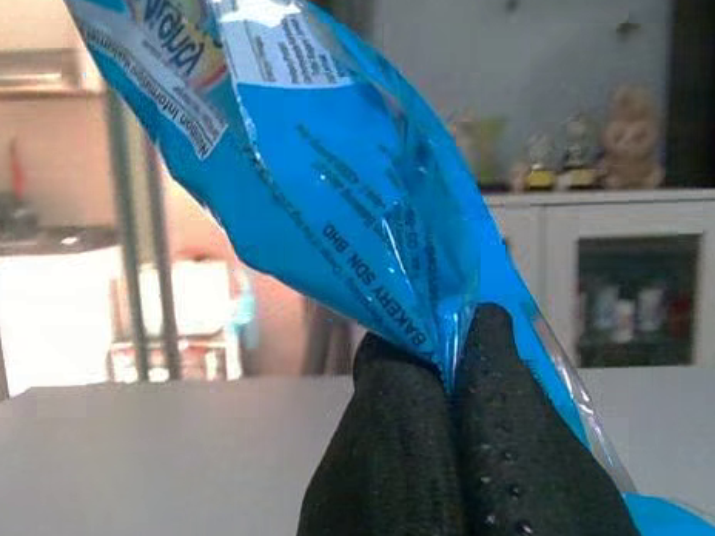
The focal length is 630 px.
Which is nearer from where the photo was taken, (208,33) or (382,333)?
(382,333)

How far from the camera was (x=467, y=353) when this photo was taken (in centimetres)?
8.3

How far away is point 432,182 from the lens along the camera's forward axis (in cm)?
11.2

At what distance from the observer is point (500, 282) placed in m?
0.107

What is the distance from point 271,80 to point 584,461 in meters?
0.085

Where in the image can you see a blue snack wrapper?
(305, 123)

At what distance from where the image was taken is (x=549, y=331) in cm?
11.4

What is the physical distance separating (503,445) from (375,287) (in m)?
0.033

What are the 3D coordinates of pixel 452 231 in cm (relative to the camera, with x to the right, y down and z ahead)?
(1.6, -0.6, 10.5)

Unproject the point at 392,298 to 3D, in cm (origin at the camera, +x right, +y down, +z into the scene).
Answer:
(0.5, 0.4, 8.9)

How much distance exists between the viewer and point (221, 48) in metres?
0.121

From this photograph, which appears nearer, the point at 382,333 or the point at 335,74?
the point at 382,333

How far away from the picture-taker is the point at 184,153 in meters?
0.119

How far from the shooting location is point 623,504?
6.2 cm

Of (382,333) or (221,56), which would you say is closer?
(382,333)

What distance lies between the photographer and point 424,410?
0.070 meters

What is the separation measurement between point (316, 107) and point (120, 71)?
4.8 cm

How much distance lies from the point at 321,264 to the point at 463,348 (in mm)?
24
